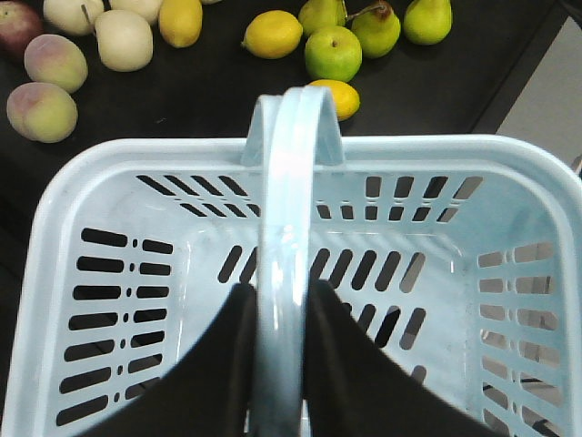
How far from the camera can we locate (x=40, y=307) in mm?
228

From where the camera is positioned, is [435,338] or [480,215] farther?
[435,338]

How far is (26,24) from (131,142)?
0.500 metres

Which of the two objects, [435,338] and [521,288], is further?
[435,338]

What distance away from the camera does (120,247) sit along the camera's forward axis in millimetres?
296

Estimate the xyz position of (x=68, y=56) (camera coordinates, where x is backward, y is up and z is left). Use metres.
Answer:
(-0.598, 0.187, 0.275)

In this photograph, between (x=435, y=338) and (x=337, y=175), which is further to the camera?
(x=435, y=338)

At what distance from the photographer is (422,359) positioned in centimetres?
31.8

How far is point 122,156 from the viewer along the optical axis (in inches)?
9.64

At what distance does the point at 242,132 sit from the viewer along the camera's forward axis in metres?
0.623

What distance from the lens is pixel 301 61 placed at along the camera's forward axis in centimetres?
67.1

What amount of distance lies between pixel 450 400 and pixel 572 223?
6.77 inches

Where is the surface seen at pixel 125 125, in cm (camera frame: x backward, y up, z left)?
(-62.3, 10.2, 21.1)

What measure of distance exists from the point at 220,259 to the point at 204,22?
1.545ft

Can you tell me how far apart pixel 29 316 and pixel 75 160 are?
0.081 meters

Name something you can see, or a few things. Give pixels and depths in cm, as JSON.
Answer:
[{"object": "basket", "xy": [427, 149], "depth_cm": 20.8}]

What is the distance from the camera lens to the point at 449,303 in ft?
1.057

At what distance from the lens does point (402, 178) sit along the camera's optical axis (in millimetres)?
263
